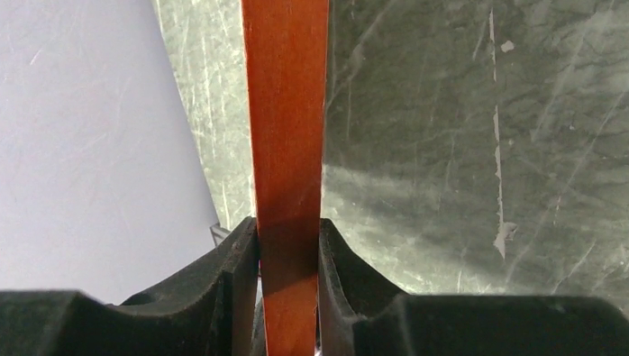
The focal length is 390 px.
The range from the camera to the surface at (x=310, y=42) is 9.6 centimetres.
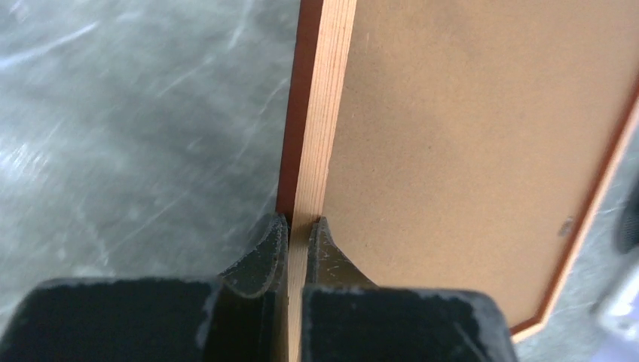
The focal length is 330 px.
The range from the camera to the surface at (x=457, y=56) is 17.2 centimetres.
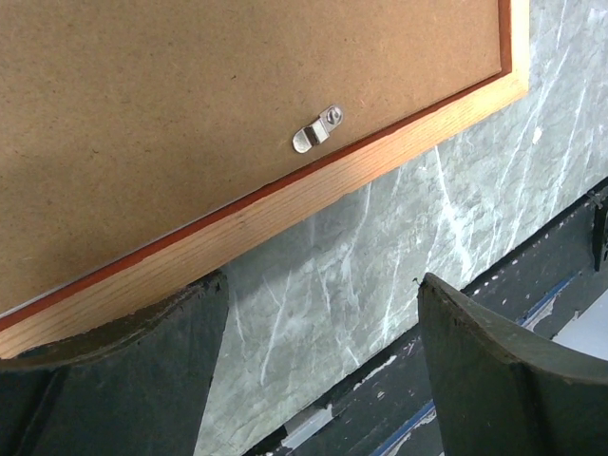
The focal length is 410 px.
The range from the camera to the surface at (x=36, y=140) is 10.5 centimetres.
